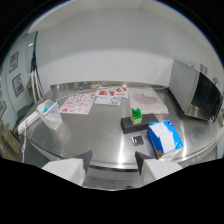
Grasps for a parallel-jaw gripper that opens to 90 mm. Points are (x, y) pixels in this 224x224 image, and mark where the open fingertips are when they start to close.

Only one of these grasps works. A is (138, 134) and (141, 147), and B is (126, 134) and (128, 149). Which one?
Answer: A

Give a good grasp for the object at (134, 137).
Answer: [[136, 134], [138, 148]]

